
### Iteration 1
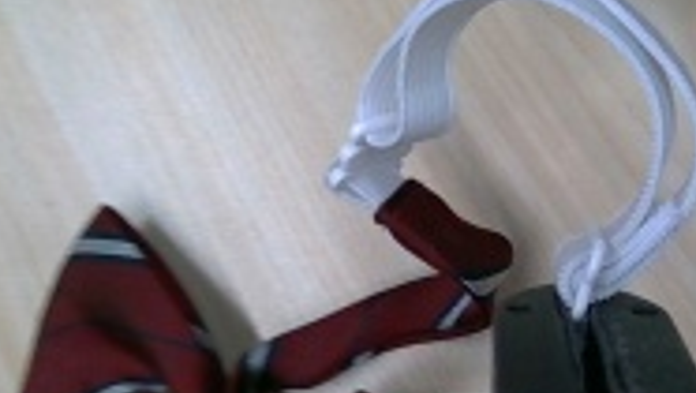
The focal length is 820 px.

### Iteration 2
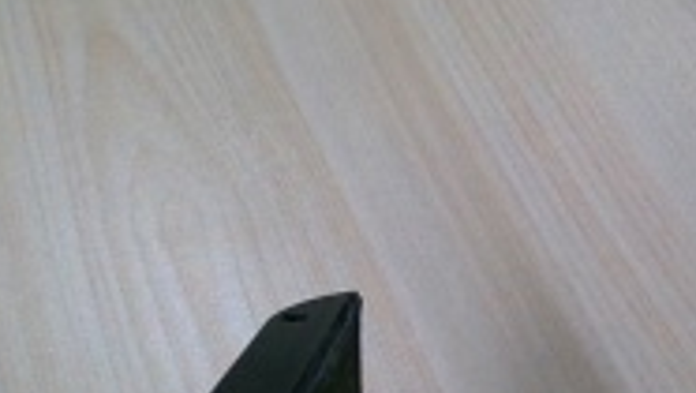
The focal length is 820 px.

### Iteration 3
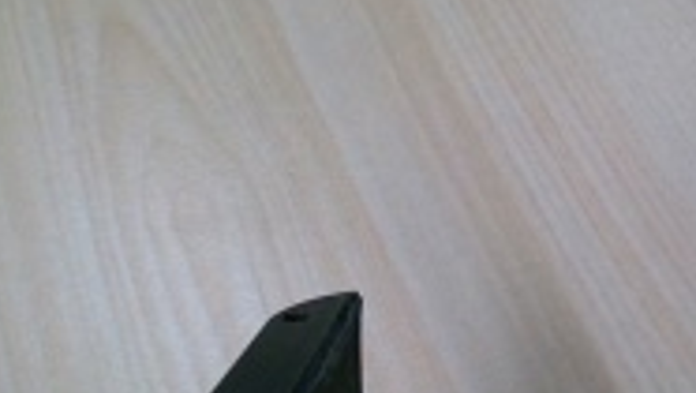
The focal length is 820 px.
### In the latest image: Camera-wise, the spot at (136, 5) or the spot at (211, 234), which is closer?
The spot at (211, 234)

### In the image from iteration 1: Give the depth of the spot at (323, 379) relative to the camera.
~18.5 cm

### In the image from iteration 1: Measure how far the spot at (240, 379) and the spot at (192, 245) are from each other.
~3.7 cm

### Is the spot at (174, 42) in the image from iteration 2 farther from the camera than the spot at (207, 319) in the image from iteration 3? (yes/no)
Yes

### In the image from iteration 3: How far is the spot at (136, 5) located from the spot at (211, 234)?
~6.5 cm

